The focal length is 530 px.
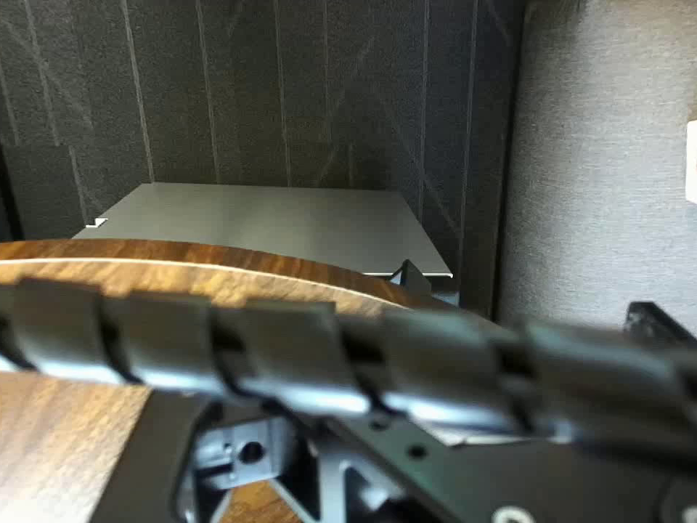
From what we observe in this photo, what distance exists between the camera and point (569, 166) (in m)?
0.900

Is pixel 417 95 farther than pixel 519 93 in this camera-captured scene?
Yes

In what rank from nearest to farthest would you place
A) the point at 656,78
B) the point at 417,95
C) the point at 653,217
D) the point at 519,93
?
1. the point at 656,78
2. the point at 653,217
3. the point at 519,93
4. the point at 417,95

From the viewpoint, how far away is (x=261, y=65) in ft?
3.447

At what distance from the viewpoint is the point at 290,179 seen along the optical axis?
114.9 cm

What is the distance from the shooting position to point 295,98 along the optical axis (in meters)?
1.079

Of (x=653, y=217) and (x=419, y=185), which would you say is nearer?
(x=653, y=217)

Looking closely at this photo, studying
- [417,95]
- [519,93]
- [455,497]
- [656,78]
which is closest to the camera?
[455,497]

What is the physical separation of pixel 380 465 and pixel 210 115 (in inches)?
43.11

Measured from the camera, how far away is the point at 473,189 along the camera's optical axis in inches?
45.73

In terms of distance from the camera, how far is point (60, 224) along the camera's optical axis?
46.03 inches

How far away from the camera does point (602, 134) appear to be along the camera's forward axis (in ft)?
2.788

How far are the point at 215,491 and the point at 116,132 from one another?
1.122 m

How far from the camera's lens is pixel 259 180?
1145 mm

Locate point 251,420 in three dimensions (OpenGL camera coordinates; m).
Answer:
(-0.020, -0.034, -0.113)

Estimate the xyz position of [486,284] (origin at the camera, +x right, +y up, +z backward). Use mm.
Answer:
(330, -55, -1251)

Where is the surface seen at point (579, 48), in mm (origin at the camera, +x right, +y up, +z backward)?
(367, 338, -828)

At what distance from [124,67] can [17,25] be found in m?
0.192

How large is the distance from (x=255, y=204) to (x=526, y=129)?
1.721 ft

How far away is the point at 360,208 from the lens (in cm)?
103.3

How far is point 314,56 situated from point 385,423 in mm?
1050

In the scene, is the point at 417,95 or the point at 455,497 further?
the point at 417,95

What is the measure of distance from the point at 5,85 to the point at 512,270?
105.9cm
